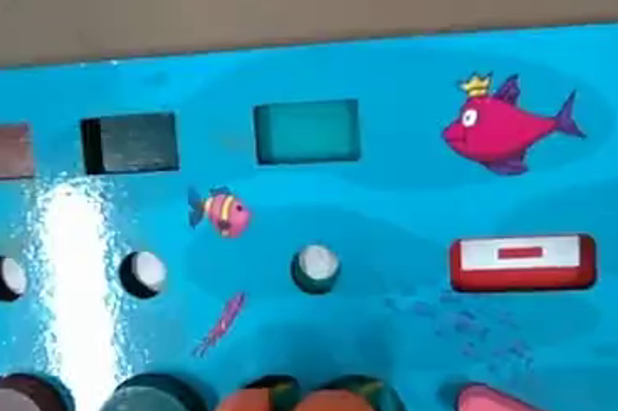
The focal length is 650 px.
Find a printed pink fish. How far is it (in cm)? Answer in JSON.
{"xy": [220, 207], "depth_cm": 16.0}
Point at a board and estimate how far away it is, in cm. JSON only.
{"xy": [422, 215], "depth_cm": 15.4}
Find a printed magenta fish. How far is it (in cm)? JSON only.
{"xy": [494, 133], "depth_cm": 14.9}
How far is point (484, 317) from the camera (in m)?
0.155
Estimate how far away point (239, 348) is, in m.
0.164
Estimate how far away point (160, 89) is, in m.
0.159
